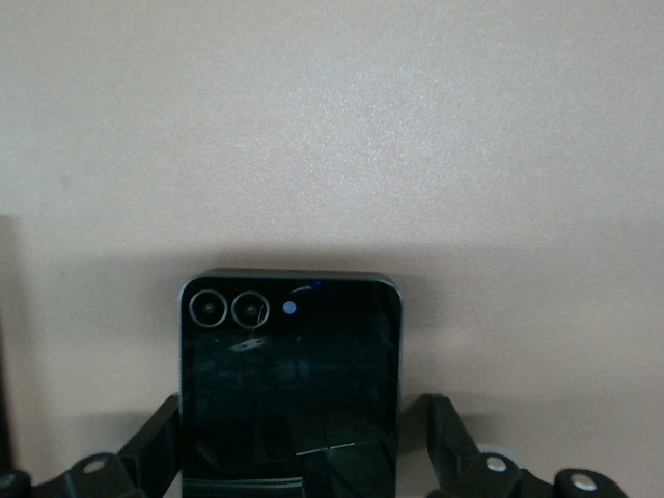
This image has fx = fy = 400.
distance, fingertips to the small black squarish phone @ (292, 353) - 1.9 in.
